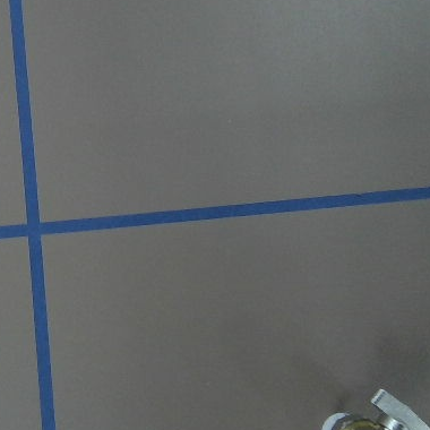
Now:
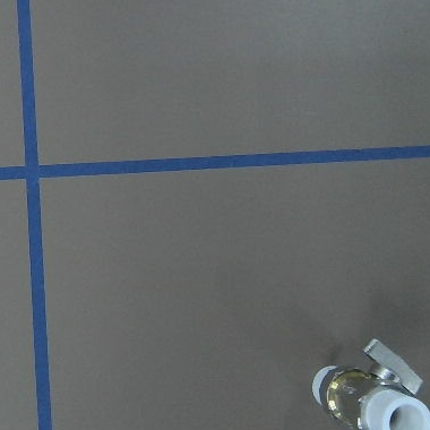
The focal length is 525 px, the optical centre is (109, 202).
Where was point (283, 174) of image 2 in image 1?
[283, 222]
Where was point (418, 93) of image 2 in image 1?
[414, 135]
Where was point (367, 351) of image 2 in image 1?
[374, 402]
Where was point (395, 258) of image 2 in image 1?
[399, 302]
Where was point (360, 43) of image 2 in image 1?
[354, 88]
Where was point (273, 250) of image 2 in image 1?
[276, 299]
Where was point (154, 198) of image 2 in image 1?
[156, 251]
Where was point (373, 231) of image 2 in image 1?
[376, 275]
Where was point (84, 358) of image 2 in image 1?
[91, 415]
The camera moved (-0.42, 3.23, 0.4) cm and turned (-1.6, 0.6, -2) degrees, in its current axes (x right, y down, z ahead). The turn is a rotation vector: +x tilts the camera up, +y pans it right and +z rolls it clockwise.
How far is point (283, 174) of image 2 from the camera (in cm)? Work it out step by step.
Match in image 1: (283, 222)
Lens distortion: small
With the camera's turn undone = (283, 222) rotated by (1.6, -0.6, 2) degrees = (276, 213)
Shift in y = 213 - 174 = 39 px
Pixels from centre = 213 - 202 = 11 px
Depth = (focal length * move down - pixels from centre * move ahead) / shift = (525 * 3.23 - 11 * 0.4) / 39 = (1695.75 - 4.4) / 39 = 1691.35 / 39 = 43.4 cm
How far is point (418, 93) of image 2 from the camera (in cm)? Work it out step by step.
Match in image 1: (414, 135)
Lens distortion: small
With the camera's turn undone = (414, 135) rotated by (1.6, -0.6, 2) degrees = (410, 131)
Shift in y = 131 - 93 = 38 px
Pixels from centre = 131 - 202 = -71 px
Depth = (focal length * move down - pixels from centre * move ahead) / shift = (525 * 3.23 - (-71) * 0.4) / 38 = (1695.75 - (-28.4)) / 38 = 1724.15 / 38 = 45.4 cm
